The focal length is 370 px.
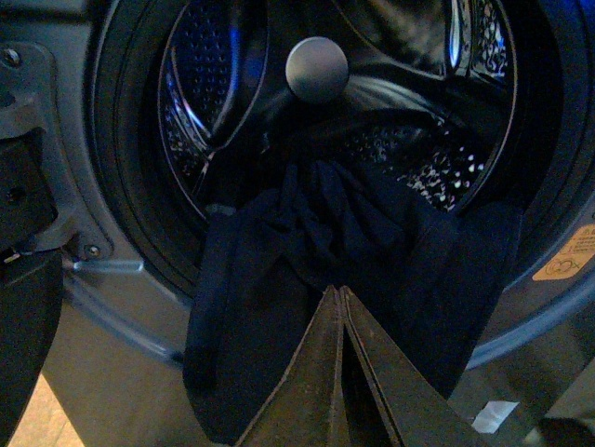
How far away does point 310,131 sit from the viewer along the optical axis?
0.69 meters

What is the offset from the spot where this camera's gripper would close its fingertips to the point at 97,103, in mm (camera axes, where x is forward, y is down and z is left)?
(132, -98, 138)

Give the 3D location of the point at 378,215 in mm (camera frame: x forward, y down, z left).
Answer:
(371, -13, -81)

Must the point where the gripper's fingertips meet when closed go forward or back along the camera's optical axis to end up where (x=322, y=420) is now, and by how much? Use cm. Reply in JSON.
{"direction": "back", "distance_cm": 4.2}

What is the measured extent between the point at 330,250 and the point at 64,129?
246 mm

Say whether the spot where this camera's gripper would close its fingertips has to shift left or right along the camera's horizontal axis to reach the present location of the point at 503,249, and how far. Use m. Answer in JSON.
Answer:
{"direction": "right", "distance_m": 0.150}

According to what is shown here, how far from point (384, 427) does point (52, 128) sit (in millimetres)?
264

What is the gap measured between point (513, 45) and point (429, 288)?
0.667ft

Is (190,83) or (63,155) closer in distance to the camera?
(63,155)

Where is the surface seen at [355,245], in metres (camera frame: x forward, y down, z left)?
(0.364, 0.016, -0.057)

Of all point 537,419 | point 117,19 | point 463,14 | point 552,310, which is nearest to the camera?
point 117,19

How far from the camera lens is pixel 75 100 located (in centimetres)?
23.0

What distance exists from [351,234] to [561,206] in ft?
0.58

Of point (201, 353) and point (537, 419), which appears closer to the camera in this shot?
point (201, 353)

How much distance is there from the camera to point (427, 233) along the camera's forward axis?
1.027 ft

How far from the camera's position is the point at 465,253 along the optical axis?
0.29m

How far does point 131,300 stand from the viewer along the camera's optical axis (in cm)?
32.1

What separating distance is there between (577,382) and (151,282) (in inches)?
19.91

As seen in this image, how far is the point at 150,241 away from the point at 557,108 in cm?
32.0

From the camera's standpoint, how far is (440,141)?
67.6 cm

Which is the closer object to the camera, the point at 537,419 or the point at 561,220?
the point at 561,220

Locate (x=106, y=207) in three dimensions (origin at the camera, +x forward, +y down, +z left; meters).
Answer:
(0.275, -0.016, 0.142)

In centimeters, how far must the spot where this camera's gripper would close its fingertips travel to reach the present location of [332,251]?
27.5

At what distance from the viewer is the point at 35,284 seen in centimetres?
25.5

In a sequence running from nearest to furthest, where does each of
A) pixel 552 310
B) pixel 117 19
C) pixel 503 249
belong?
1. pixel 117 19
2. pixel 503 249
3. pixel 552 310

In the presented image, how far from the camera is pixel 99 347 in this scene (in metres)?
0.35

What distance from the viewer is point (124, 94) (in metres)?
0.24
